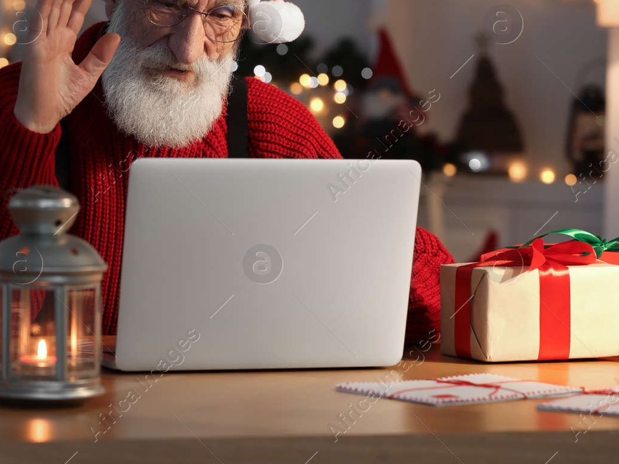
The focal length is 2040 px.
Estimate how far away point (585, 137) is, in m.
4.741
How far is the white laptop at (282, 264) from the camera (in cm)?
205.4
